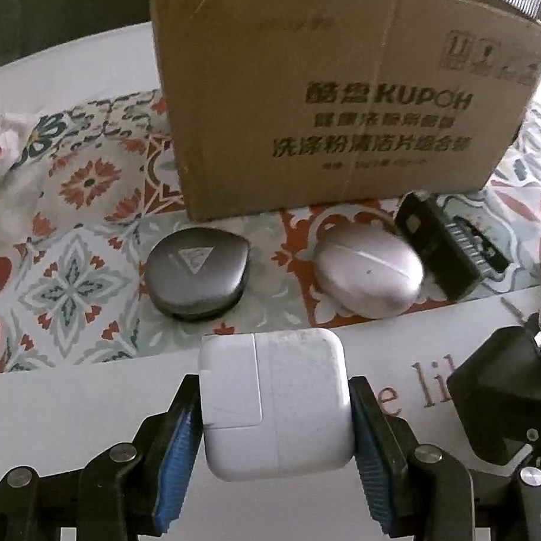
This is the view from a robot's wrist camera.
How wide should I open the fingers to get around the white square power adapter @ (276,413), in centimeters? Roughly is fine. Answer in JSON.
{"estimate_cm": 4}

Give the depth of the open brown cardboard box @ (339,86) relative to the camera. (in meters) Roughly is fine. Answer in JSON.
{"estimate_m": 0.15}

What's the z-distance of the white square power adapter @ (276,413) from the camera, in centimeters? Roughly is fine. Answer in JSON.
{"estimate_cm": 10}

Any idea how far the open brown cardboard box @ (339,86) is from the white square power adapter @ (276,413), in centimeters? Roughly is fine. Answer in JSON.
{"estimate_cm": 15}

